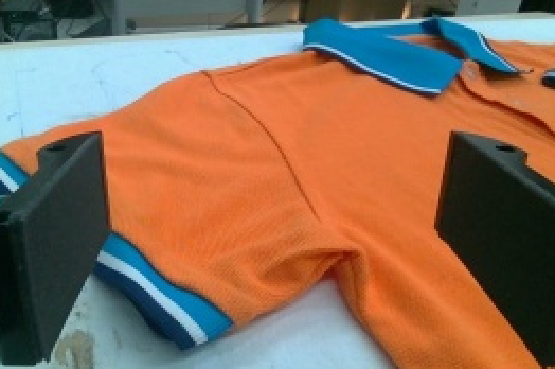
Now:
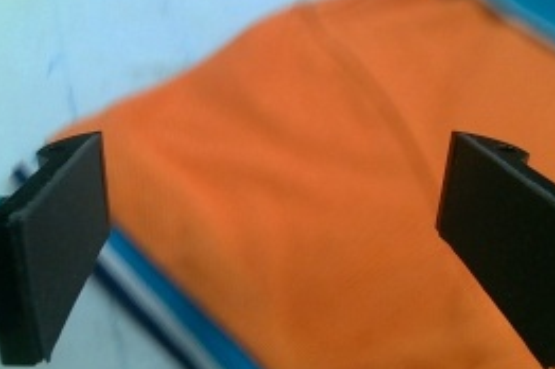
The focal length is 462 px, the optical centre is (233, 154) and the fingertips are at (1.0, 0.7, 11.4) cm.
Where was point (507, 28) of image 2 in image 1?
[361, 79]
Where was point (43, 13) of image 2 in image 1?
[7, 89]
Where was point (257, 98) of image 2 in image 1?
[162, 124]
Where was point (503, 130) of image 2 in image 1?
[356, 137]
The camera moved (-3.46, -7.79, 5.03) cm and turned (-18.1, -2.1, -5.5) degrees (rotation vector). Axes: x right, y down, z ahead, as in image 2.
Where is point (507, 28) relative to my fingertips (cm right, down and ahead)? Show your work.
In image 1: (361, 79)
Lens distortion: small
Corrected for the turn = (361, 79) rotated by (18.1, 2.1, 5.5) degrees = (409, -71)
Parallax in y = -71 - 28 = -99 px
Pixels from centre = -71 - 154 = -225 px
Depth = (focal length · move down - pixels from centre · move ahead) / parallax = (462 · (-7.79) - (-225) · 5.03) / (-99) = (-3598.98 - (-1131.75)) / (-99) = -2467.23 / (-99) = 24.9 cm
Right of the camera ≈ 14.9 cm
Down from the camera ≈ -6.9 cm
Offset = (right, down, depth) - fingertips = (14.9, -6.9, 24.9) - (1.0, 0.7, 11.4) = (13.9, -7.6, 13.5) cm
Would closing now pinch that exact spot? no
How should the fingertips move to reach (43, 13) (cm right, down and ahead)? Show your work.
In image 1: (7, 89)
Lens distortion: small
Corrected for the turn = (7, 89) rotated by (18.1, 2.1, 5.5) degrees = (20, -93)
Parallax in y = -93 - 13 = -106 px
Pixels from centre = -93 - 154 = -247 px
Depth = (focal length · move down - pixels from centre · move ahead) / parallax = (462 · (-7.79) - (-247) · 5.03) / (-106) = (-3598.98 - (-1242.41)) / (-106) = -2356.57 / (-106) = 22.2 cm
Right of the camera = (x - centre x) · depth / focal length = (43 - 233) · 22.2 / 462 = -9.1 cm
Down from the camera = (y - centre y) · depth / focal length = (13 - 154) · 22.2 / 462 = -6.8 cm
Offset = (right, down, depth) - fingertips = (-9.1, -6.8, 22.2) - (1.0, 0.7, 11.4) = (-10.1, -7.5, 10.8) cm
Would closing now pinch that exact spot? no
